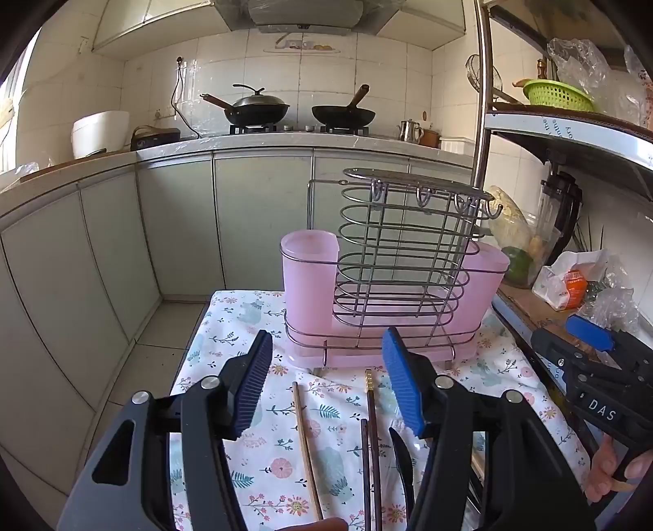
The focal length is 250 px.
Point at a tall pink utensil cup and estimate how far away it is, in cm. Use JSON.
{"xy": [309, 282], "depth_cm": 25.5}
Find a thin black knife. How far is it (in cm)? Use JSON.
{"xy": [404, 461], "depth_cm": 19.1}
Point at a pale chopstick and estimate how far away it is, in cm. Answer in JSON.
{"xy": [296, 388], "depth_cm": 27.9}
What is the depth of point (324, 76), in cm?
116.4
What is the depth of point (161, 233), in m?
0.94
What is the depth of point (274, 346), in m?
0.34
